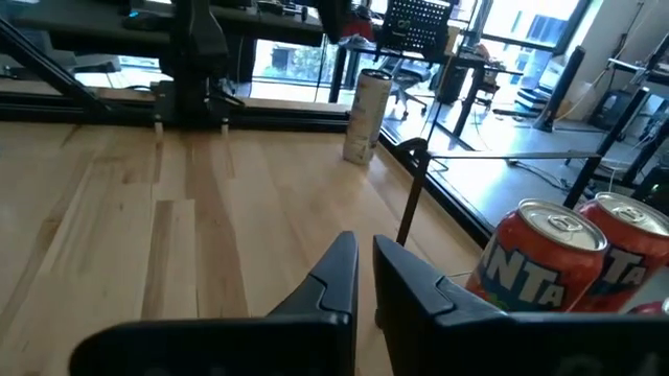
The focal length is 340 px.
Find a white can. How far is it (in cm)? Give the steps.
Pixel: (374, 79)
Opposite edges: (356, 163), (377, 70)
Size in the image = sqrt((377 - 356)^2 + (163 - 70)^2) = 95 px
Real size ≈ 16.1 cm
Depth = focal length * real size / size in the image = 340 * 16.1 / 95 = 57.6 cm
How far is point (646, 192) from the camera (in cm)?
238.8
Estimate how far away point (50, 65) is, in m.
0.495
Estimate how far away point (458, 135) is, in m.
3.516
